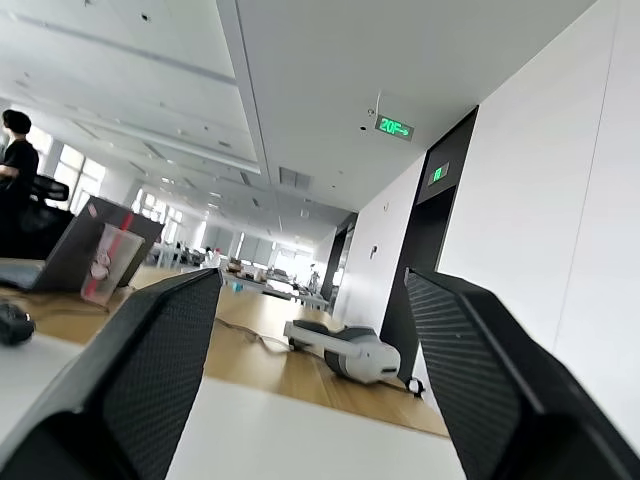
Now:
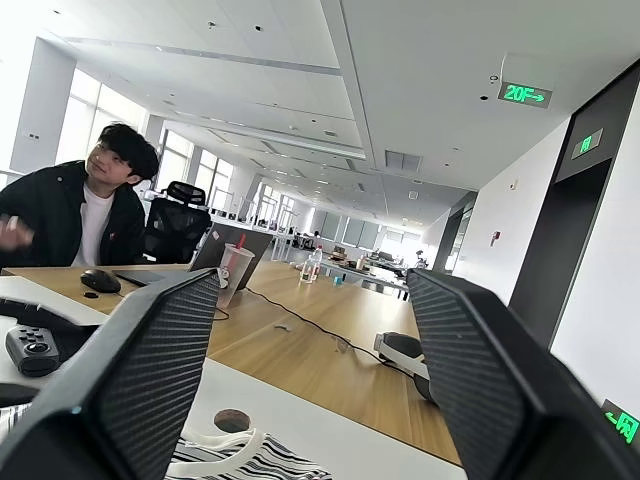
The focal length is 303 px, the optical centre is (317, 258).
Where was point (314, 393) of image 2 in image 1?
[226, 375]
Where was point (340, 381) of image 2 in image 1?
[253, 364]
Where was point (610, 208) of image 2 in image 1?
[457, 223]
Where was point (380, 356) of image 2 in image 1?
[290, 341]
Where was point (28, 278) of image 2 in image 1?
out of view
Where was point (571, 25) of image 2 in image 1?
[430, 76]
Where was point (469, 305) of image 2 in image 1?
on the gripper
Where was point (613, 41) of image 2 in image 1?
[459, 93]
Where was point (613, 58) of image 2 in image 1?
[458, 108]
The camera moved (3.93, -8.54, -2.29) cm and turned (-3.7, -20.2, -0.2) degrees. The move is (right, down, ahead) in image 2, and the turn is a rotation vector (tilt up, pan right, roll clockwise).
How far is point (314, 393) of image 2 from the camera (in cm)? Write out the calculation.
Match in image 1: (226, 375)
Lens distortion: small
Corrected for the turn = (226, 375) rotated by (3.7, 20.2, 0.2) degrees = (336, 349)
Disparity in y = 349 - 393 = -44 px
Pixels from centre = 349 - 258 = 91 px
Depth = (focal length * move down - pixels from centre * move ahead) / disparity = (303 * (-8.54) - 91 * (-2.29)) / (-44) = (-2587.62 - (-208.39)) / (-44) = -2379.23 / (-44) = 54.1 cm
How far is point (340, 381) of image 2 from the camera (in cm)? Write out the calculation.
Match in image 1: (253, 364)
Lens distortion: small
Corrected for the turn = (253, 364) rotated by (3.7, 20.2, 0.2) degrees = (361, 341)
Disparity in y = 341 - 381 = -40 px
Pixels from centre = 341 - 258 = 83 px
Depth = (focal length * move down - pixels from centre * move ahead) / disparity = (303 * (-8.54) - 83 * (-2.29)) / (-40) = (-2587.62 - (-190.07)) / (-40) = -2397.55 / (-40) = 59.9 cm
